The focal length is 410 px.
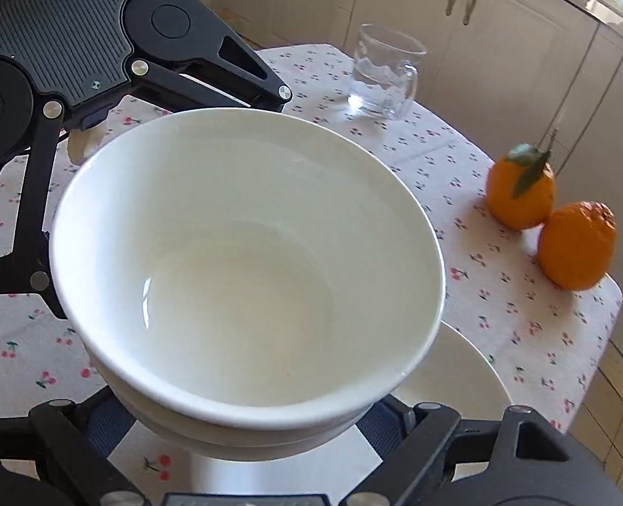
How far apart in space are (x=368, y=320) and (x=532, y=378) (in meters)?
0.247

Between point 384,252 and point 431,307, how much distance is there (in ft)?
0.101

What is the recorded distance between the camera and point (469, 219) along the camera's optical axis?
399 mm

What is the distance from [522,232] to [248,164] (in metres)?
0.370

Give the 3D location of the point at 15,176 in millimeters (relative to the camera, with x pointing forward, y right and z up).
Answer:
(299, -259, 75)

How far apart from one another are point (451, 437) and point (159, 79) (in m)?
0.151

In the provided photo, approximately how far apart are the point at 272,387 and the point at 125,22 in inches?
5.64

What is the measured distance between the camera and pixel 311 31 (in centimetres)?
144.9

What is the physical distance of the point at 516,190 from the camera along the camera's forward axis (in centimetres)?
36.5

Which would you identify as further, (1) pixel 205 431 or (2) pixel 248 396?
(2) pixel 248 396

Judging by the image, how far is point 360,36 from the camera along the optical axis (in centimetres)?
43.0

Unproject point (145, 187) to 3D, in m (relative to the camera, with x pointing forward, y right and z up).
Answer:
(0.122, -0.051, 0.021)

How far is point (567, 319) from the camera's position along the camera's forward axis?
1.135ft

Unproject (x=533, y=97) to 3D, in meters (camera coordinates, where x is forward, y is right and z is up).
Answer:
(0.964, 0.615, 0.424)

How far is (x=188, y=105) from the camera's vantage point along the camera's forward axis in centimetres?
15.4

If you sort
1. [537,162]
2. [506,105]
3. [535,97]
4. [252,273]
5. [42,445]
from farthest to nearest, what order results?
[506,105] > [535,97] > [537,162] > [252,273] > [42,445]

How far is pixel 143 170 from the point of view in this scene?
0.120m

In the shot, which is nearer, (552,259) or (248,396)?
(248,396)

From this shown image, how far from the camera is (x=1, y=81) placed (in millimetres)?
104

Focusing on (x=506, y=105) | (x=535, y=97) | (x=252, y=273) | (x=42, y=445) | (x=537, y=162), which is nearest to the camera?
(x=42, y=445)

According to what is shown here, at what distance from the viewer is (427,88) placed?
1.209 meters

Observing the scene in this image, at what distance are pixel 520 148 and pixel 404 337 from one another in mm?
325

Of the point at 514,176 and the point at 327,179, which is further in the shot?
the point at 514,176
